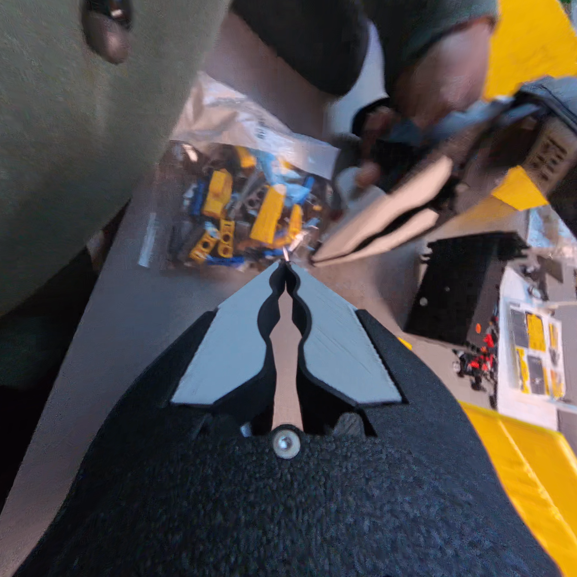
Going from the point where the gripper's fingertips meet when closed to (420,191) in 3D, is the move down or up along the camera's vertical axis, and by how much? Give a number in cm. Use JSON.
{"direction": "up", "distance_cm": 4.8}

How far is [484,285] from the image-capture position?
19.4cm

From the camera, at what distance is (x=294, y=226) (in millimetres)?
166

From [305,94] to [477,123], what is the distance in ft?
0.497

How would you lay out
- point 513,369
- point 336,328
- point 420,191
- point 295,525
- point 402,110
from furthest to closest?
point 513,369, point 402,110, point 420,191, point 336,328, point 295,525

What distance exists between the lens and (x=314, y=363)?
2.93 inches

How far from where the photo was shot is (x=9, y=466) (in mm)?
111

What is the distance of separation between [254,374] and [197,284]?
0.329 feet

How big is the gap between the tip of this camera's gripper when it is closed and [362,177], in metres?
0.080

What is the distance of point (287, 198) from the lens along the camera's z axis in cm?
16.5

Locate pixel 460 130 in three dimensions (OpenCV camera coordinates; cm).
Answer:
(9.3, -8.5, 13.1)

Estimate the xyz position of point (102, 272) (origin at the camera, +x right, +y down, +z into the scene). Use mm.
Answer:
(-101, -9, 132)

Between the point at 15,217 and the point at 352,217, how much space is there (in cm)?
15.4

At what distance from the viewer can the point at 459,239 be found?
0.725 ft

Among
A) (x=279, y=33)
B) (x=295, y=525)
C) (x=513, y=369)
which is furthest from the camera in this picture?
(x=513, y=369)

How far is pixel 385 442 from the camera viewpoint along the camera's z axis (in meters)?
0.052

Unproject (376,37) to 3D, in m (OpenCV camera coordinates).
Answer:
(0.103, -0.294, 0.283)

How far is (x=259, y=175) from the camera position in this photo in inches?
6.25

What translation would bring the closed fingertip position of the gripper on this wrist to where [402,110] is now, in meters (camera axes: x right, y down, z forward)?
(0.084, -0.116, 0.025)

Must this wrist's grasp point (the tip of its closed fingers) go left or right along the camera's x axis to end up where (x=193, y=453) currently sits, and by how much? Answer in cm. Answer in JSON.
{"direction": "left", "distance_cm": 2.0}

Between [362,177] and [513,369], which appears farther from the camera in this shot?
[513,369]

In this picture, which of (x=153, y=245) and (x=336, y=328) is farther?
(x=153, y=245)

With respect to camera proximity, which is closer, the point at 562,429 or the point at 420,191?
the point at 420,191

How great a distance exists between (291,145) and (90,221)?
5.66 inches

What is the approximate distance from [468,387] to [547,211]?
0.373 metres

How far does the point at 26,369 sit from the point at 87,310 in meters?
0.037

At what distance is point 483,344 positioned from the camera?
197 millimetres
